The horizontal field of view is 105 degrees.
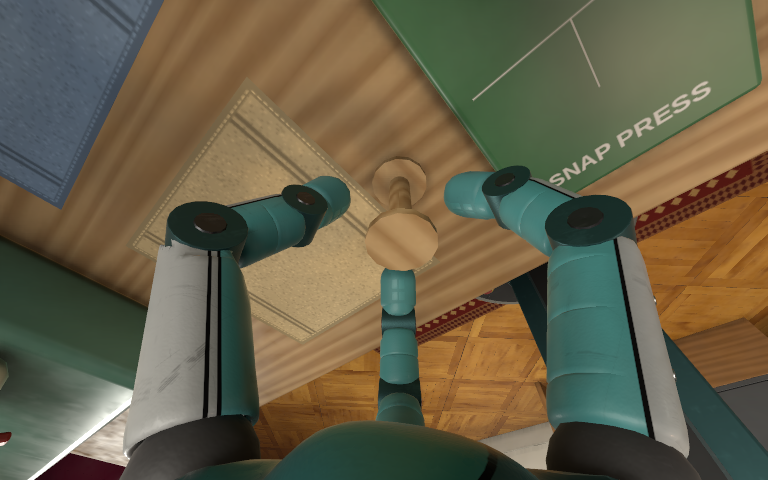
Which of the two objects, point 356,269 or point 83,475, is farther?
point 83,475

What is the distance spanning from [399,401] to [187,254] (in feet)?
0.315

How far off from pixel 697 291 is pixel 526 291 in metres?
1.073

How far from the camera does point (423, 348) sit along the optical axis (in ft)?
5.261

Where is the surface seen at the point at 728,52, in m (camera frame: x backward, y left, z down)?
(-0.124, -0.144, -0.078)

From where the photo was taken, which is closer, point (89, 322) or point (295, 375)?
point (89, 322)

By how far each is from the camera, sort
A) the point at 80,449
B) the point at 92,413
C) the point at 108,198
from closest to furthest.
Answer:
1. the point at 108,198
2. the point at 92,413
3. the point at 80,449

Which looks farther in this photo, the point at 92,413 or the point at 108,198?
the point at 92,413

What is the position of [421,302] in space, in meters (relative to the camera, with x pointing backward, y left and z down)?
(-0.241, -0.031, 0.051)

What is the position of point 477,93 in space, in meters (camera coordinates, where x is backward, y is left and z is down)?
(-0.135, -0.043, -0.067)

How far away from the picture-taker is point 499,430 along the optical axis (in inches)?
87.94

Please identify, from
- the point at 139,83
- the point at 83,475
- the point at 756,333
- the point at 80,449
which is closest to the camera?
the point at 139,83

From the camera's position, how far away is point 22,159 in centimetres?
17.3

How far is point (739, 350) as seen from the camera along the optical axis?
1329mm

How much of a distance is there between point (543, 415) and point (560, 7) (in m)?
2.568

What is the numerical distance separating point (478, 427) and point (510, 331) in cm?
118.2

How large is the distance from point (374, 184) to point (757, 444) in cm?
67.6

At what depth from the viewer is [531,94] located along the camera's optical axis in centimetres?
13.5

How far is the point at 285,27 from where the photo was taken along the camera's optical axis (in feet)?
0.433

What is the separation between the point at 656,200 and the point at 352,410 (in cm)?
230.2

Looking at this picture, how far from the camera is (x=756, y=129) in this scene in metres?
0.153

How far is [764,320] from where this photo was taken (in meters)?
1.395

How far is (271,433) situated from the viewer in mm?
2380
